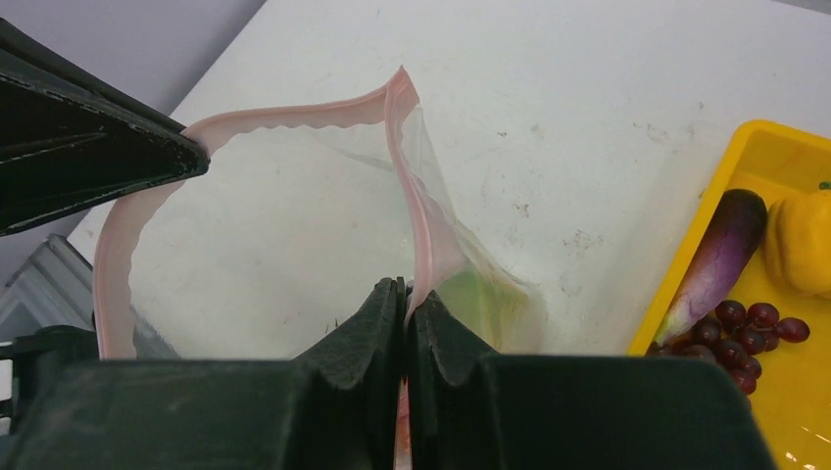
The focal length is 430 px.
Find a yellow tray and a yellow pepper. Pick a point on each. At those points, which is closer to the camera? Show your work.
Yellow tray: at (777, 157), depth ≈ 37.3 cm
Yellow pepper: at (798, 235), depth ≈ 32.9 cm
Depths: 32.9 < 37.3
Closer to the camera: yellow pepper
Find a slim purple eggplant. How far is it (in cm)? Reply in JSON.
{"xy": [734, 234], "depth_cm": 34.7}
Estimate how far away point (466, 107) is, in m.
0.509
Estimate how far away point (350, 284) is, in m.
0.468
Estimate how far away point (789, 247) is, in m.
0.334
